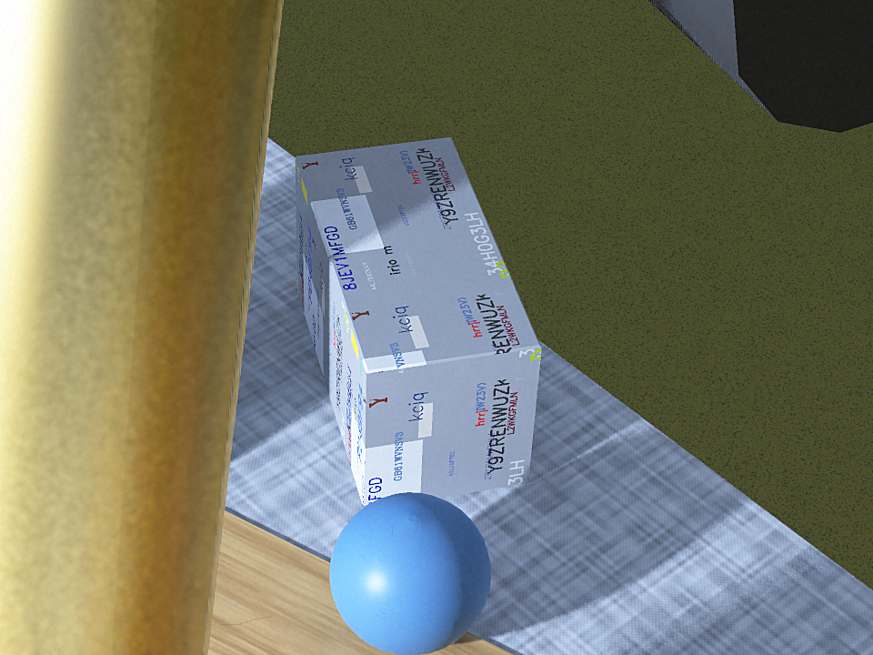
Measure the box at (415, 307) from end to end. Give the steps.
Physical size ~ 14.9 cm
Opposite edges: (367, 147), (472, 492)
Apparent size = sqrt((472 - 367)**2 + (492 - 147)**2) = 361 px
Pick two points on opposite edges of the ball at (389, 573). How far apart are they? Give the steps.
Physical size ~ 5.5 cm
Opposite edges: (330, 573), (490, 573)
Apparent size = 490 - 330 = 160 px
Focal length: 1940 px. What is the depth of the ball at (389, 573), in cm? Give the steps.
Distance = focal length * physical size / apparent size = 1940 * 5.5 / 160 = 66.7 cm
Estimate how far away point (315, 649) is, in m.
0.69
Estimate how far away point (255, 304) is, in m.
0.83
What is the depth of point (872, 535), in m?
1.65
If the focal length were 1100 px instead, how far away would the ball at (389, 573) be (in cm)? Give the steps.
Distance = focal length * physical size / apparent size = 1100 * 5.5 / 160 = 37.8 cm
